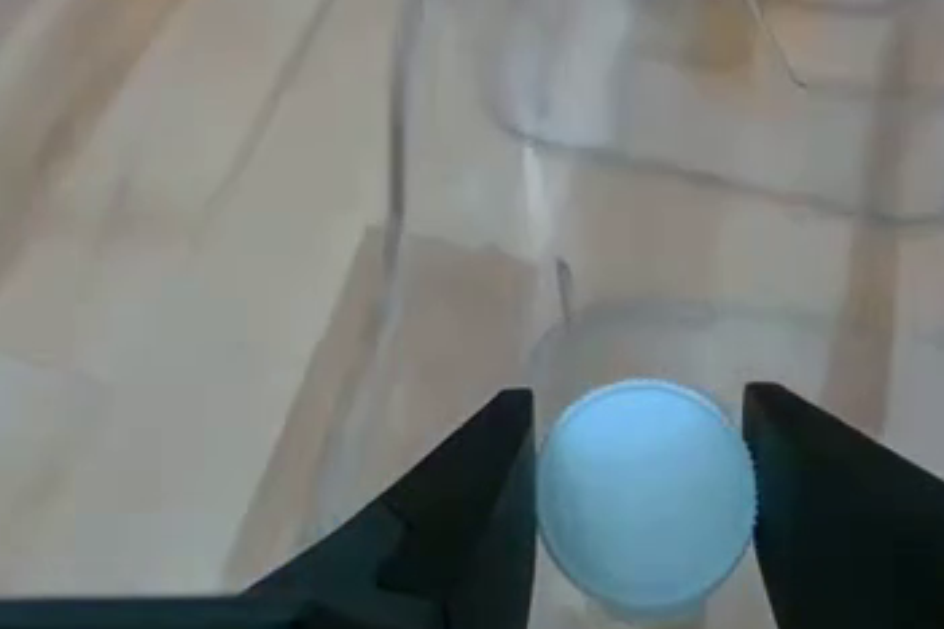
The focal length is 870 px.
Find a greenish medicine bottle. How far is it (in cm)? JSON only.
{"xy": [646, 487], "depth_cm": 9.7}
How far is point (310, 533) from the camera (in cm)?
19.0
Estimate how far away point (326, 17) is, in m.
0.266
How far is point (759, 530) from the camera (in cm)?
9.5
